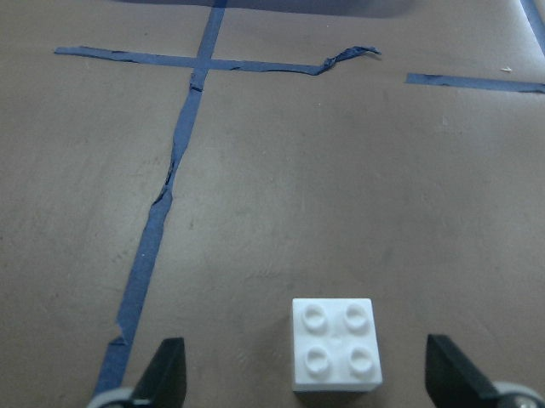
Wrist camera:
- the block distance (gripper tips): 1.6 centimetres
